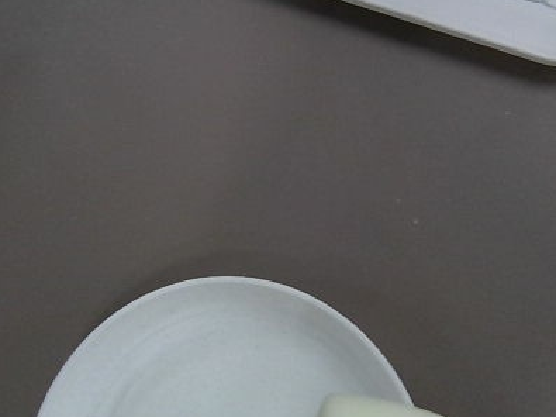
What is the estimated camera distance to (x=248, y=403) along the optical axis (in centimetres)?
32.8

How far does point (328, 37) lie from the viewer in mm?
374

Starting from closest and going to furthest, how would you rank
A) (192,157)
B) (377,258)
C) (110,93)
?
1. (377,258)
2. (192,157)
3. (110,93)

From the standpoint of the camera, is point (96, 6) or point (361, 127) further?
point (96, 6)

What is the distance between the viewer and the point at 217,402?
332 mm

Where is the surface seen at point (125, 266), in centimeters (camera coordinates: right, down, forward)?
(-8.5, 3.3, 37.0)

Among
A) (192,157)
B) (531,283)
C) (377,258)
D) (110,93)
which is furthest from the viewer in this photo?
(110,93)

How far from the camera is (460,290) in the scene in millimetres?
320

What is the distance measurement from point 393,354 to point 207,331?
96 mm

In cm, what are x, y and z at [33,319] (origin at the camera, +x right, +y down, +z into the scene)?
(-13.8, 6.3, 37.6)

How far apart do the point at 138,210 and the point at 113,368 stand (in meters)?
0.090

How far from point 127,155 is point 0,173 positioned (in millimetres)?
83

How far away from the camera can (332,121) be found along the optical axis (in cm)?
36.0

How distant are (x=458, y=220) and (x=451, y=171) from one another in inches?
1.05

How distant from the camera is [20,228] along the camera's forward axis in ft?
1.288

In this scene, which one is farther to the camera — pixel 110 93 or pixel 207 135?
pixel 110 93

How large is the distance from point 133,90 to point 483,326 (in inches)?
9.56

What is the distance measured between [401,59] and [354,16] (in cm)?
4.0

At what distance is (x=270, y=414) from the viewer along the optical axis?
1.062 feet

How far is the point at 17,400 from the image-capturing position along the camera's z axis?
0.366 meters

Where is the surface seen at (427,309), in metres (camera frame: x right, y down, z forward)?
(0.075, 0.051, 0.322)

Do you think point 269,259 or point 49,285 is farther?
point 49,285

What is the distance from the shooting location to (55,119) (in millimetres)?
407
